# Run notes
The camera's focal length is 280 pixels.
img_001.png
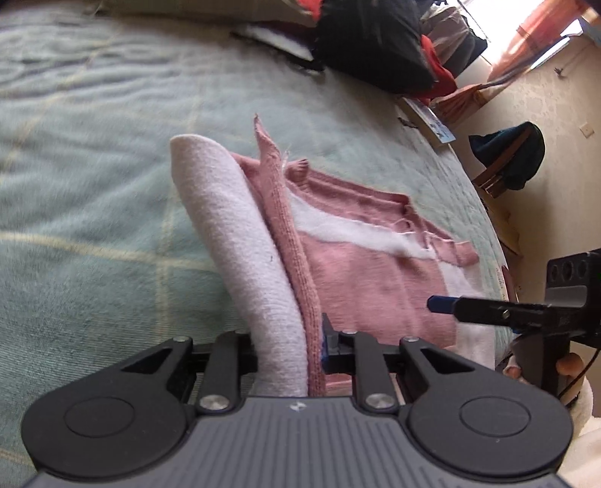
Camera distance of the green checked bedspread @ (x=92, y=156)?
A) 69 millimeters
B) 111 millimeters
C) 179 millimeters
C
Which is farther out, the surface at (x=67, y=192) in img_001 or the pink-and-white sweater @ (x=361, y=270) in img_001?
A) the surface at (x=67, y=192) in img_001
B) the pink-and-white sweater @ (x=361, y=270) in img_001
B
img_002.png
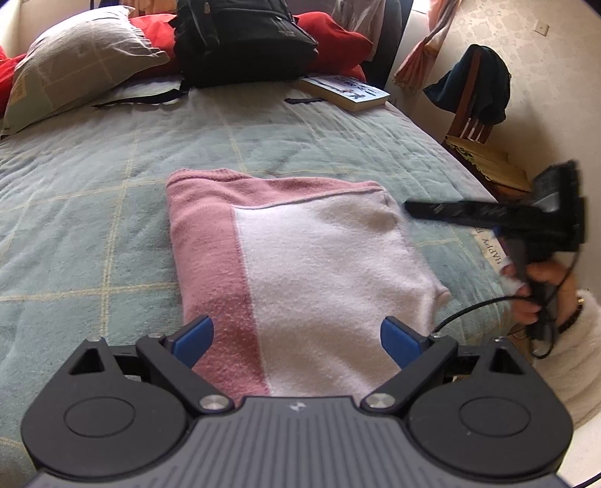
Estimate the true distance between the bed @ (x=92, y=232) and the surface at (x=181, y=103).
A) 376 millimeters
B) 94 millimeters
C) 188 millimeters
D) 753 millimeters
A
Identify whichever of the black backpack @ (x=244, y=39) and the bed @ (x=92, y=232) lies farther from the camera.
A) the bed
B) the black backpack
B
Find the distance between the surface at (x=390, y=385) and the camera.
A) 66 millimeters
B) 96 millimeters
A
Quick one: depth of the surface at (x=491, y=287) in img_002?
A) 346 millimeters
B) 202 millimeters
A
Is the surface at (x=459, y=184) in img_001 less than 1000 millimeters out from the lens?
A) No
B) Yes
B
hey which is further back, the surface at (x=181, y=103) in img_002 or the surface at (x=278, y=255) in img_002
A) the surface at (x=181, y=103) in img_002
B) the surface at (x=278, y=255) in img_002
A
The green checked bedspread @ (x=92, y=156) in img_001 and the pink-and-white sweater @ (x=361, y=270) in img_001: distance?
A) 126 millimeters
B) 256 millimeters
B
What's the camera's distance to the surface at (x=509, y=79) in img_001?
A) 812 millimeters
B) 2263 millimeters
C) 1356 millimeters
C
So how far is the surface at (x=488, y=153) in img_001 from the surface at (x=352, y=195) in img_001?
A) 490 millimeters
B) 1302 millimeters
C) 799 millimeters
B
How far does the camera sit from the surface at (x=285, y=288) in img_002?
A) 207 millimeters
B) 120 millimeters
A
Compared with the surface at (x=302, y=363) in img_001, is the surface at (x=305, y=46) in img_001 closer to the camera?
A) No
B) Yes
A
